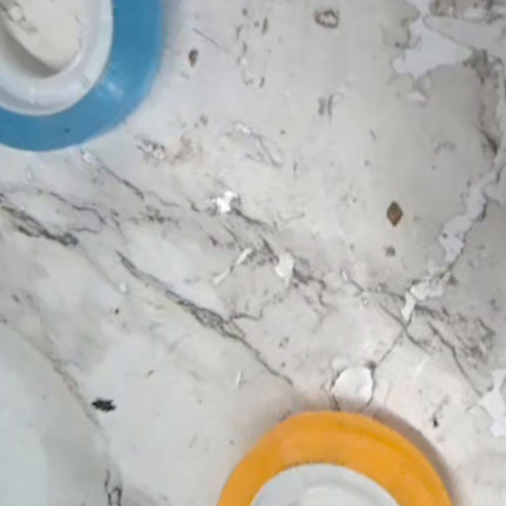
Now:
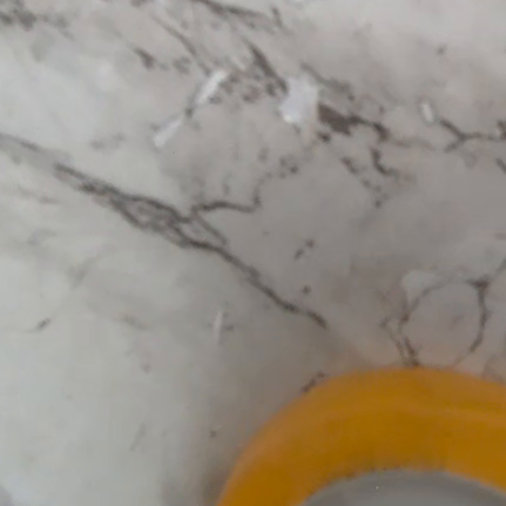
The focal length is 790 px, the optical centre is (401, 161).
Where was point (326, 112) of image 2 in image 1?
[297, 272]
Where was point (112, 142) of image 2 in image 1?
[194, 280]
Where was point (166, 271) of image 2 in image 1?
[214, 349]
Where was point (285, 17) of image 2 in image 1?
[279, 226]
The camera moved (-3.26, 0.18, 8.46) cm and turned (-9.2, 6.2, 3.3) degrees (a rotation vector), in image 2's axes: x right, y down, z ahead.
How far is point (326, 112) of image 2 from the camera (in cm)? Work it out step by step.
In image 1: (297, 272)
Lens distortion: small, but non-square pixels can throw off triangulation
Depth by eye: about 8.4 cm
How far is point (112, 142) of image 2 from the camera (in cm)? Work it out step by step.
In image 1: (194, 280)
Lens distortion: small, but non-square pixels can throw off triangulation
Depth by eye: about 8.7 cm
